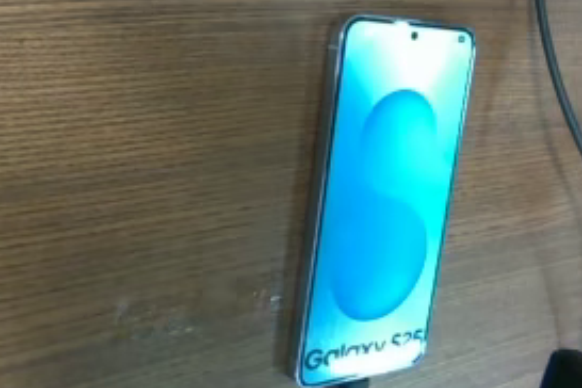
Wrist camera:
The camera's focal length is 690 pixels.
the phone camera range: 262 mm
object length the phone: 146 mm
